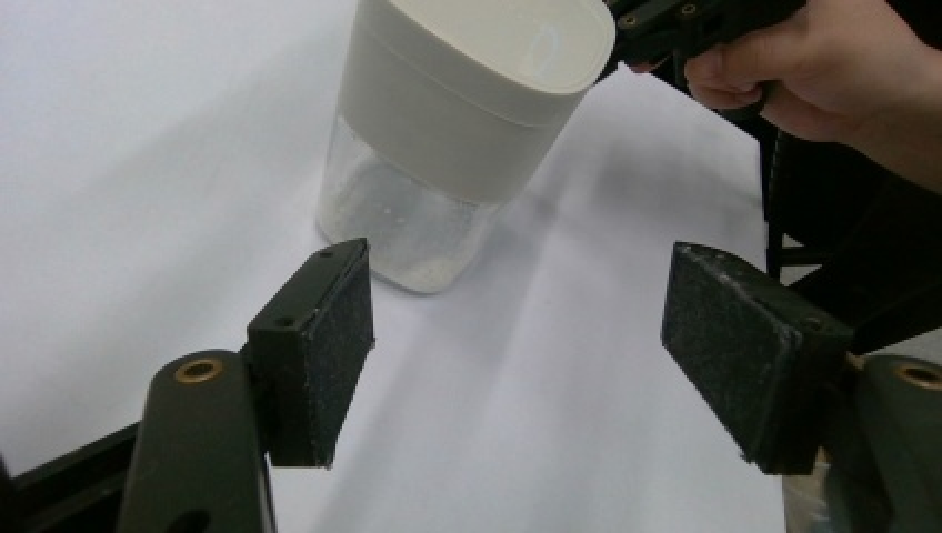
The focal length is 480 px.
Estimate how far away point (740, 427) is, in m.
0.08
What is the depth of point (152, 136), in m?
0.21
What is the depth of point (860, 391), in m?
0.07
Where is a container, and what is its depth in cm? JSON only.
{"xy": [472, 72], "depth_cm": 12.6}
